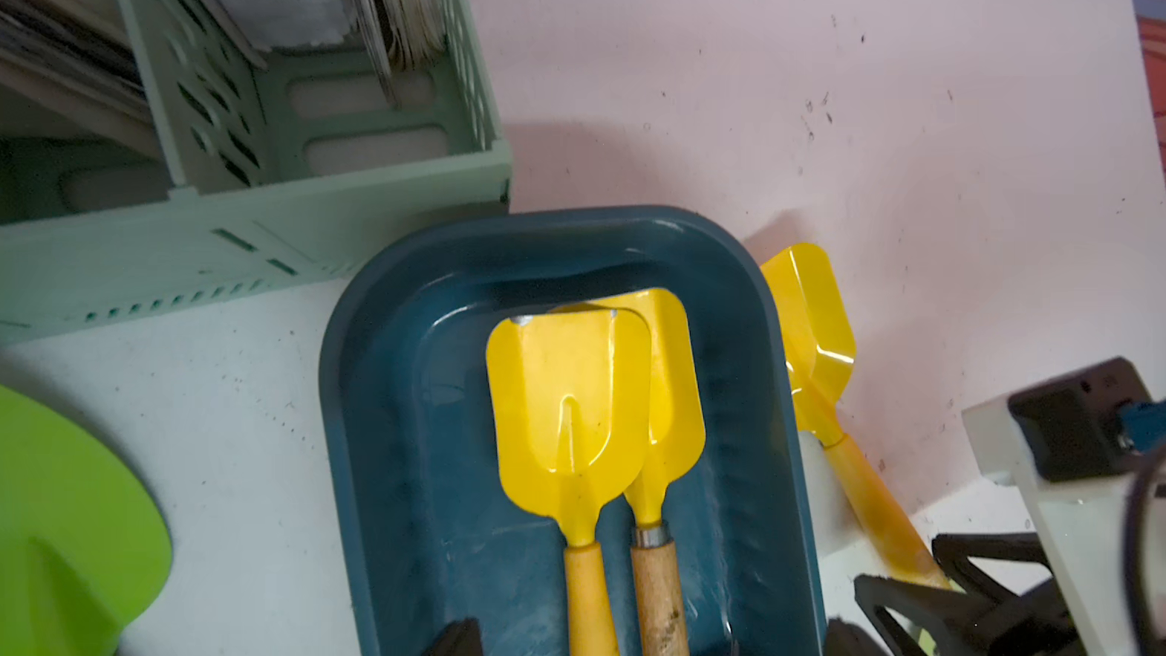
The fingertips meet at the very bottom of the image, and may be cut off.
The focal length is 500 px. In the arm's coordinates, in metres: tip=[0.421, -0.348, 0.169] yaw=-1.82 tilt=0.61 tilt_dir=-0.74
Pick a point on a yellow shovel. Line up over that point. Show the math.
Yellow shovel: pixel (569, 364)
Where the gripper would land: (555, 511)
Offset right in the picture ~ 0.003 m
Offset up in the picture ~ 0.061 m
Picture right, in the arm's axes = (cos(yaw), sin(yaw)) = (cos(-1.82), sin(-1.82)) = (-0.247, -0.969)
Picture up, in the arm's axes = (-sin(yaw), cos(yaw)) = (0.969, -0.247)
Move = offset right * picture right + offset up * picture up = 0.003 * (-0.247, -0.969) + 0.061 * (0.969, -0.247) = (0.058, -0.018) m
Goal = tip + move = (0.421, -0.348) + (0.058, -0.018) = (0.479, -0.366) m
Distance to move = sqrt(0.058**2 + (-0.018)**2) = 0.061 m
Lined up to begin with (within 0.02 m)? 0.061 >= 0.02, so no
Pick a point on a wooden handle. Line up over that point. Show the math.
Wooden handle: pixel (653, 562)
Where the gripper would land: (555, 511)
Offset right in the picture ~ 0.044 m
Offset up in the picture ~ -0.023 m
Picture right, in the arm's axes = (cos(yaw), sin(yaw)) = (cos(-1.82), sin(-1.82)) = (-0.247, -0.969)
Picture up, in the arm's axes = (-sin(yaw), cos(yaw)) = (0.969, -0.247)
Move = offset right * picture right + offset up * picture up = 0.044 * (-0.247, -0.969) + (-0.023) * (0.969, -0.247) = (-0.033, -0.037) m
Goal = tip + move = (0.421, -0.348) + (-0.033, -0.037) = (0.388, -0.385) m
Distance to move = sqrt((-0.033)**2 + (-0.037)**2) = 0.050 m
Lined up to begin with (within 0.02 m)? 0.050 >= 0.02, so no
